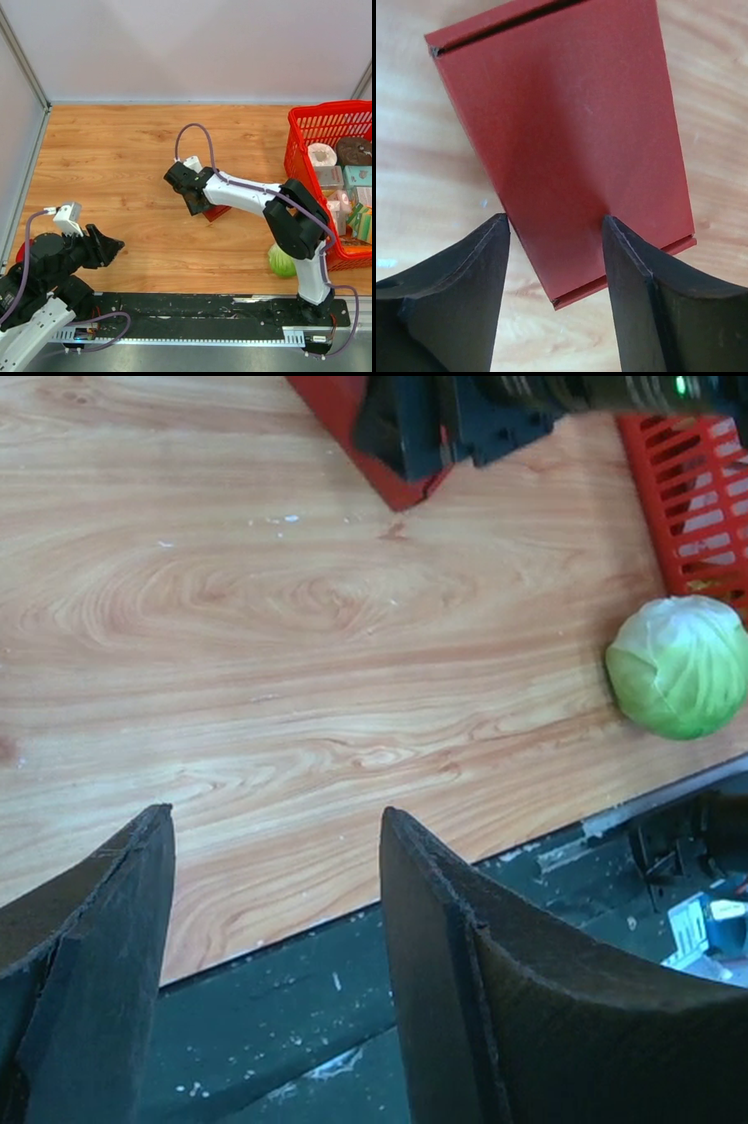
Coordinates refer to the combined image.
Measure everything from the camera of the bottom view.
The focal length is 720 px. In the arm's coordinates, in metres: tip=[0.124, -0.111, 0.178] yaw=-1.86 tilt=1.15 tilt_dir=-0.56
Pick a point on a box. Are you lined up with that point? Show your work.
Box: pixel (317, 376)
Going straight down, the gripper lands at: (55, 839)
Error right in the picture ≈ 0.115 m
Error up in the picture ≈ 0.251 m
Picture right, in the arm's axes = (cos(yaw), sin(yaw)) = (cos(-1.86), sin(-1.86)) = (-0.285, -0.958)
Picture up, in the arm's axes = (-sin(yaw), cos(yaw)) = (0.958, -0.285)
Move = error right × picture right + error up × picture up = 0.115 × (-0.285, -0.958) + 0.251 × (0.958, -0.285) = (0.208, -0.182) m
New position = tip + move = (0.124, -0.111) + (0.208, -0.182) = (0.332, -0.293) m
Length of the move = √(0.208² + (-0.182)²) = 0.276 m
Lined up (within 0.02 m)? 0.276 ≥ 0.02, so no
